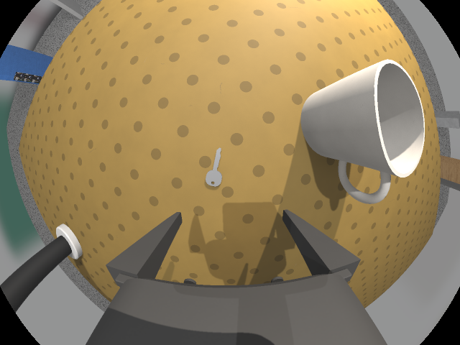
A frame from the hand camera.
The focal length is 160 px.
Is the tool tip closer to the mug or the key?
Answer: The key
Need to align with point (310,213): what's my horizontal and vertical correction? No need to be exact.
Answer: Right by 4 in, then down by 1 in
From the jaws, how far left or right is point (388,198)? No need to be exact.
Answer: Right by 12 in
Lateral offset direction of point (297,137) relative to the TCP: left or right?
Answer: Right
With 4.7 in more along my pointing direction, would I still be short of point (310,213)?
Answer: Nope
